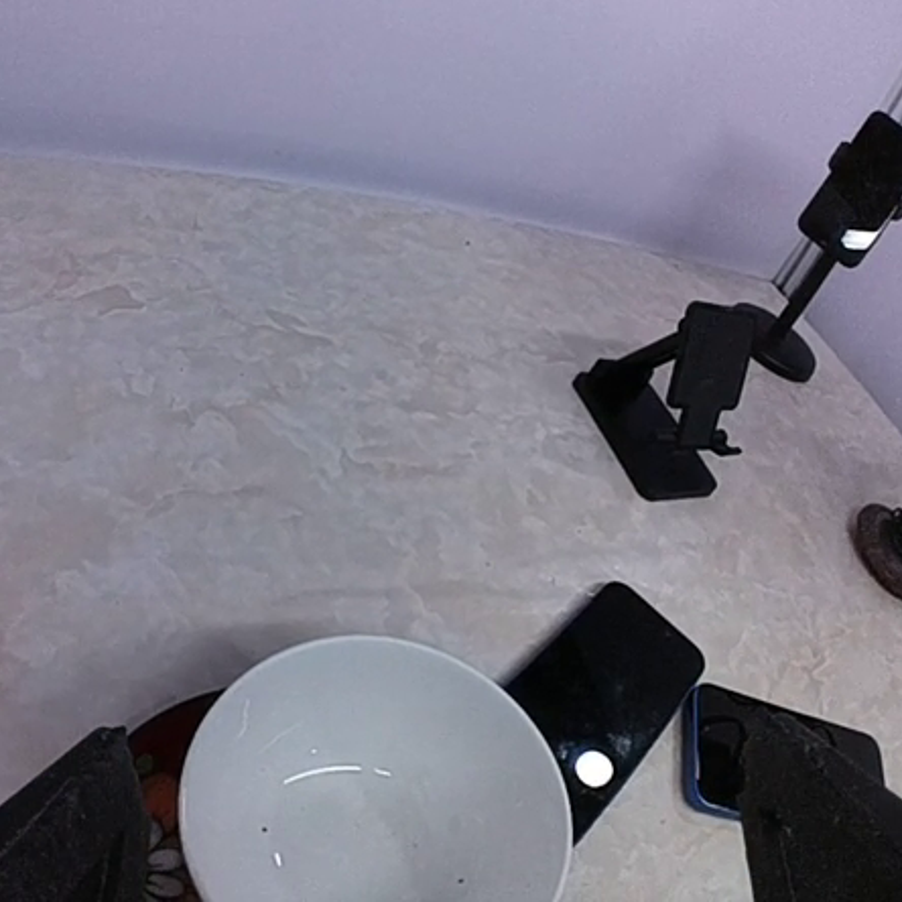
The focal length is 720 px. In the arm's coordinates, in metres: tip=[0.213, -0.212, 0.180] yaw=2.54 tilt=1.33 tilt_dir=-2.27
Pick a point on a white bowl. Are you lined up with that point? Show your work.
White bowl: at (370, 781)
Where the gripper would land if lowered vertically: below the picture
Offset right in the picture ≈ 0.030 m
Offset up in the picture ≈ 0.052 m
Picture right, in the arm's axes = (cos(yaw), sin(yaw)) = (cos(2.54), sin(2.54)) = (-0.824, 0.566)
Picture up, in the arm's axes = (-sin(yaw), cos(yaw)) = (-0.566, -0.824)
Move = offset right * picture right + offset up * picture up = 0.030 * (-0.824, 0.566) + 0.052 * (-0.566, -0.824) = (-0.054, -0.026) m
Target = tip + move = (0.213, -0.212) + (-0.054, -0.026) = (0.159, -0.238) m
Length of the move = sqrt((-0.054)^2 + (-0.026)^2) = 0.060 m
Lined up (within 0.02 m)? 0.060 >= 0.02, so no
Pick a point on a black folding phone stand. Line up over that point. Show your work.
Black folding phone stand: at (675, 405)
Where the gripper would land if lowered vertically: below the picture
Offset right in the picture ≈ 0.202 m
Offset up in the picture ≈ 0.289 m
Picture right, in the arm's axes = (cos(yaw), sin(yaw)) = (cos(2.54), sin(2.54)) = (-0.824, 0.566)
Picture up, in the arm's axes = (-sin(yaw), cos(yaw)) = (-0.566, -0.824)
Move = offset right * picture right + offset up * picture up = 0.202 * (-0.824, 0.566) + 0.289 * (-0.566, -0.824) = (-0.330, -0.124) m
Target = tip + move = (0.213, -0.212) + (-0.330, -0.124) = (-0.117, -0.336) m
Length of the move = sqrt((-0.330)^2 + (-0.124)^2) = 0.353 m
Lined up before the move (within 0.02 m)? 0.353 >= 0.02, so no
